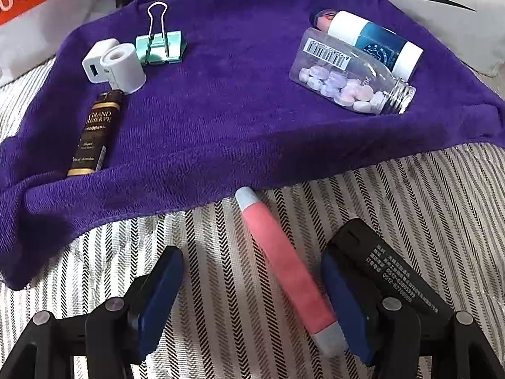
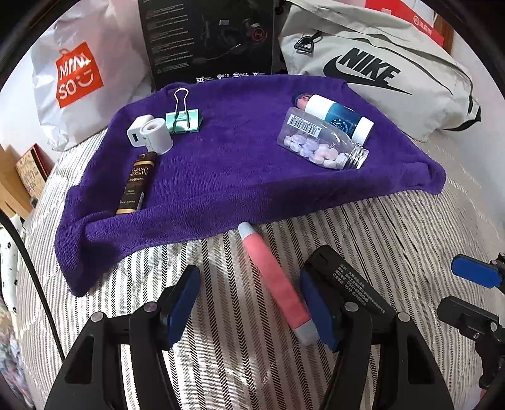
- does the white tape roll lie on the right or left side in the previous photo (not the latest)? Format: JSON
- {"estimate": "left"}
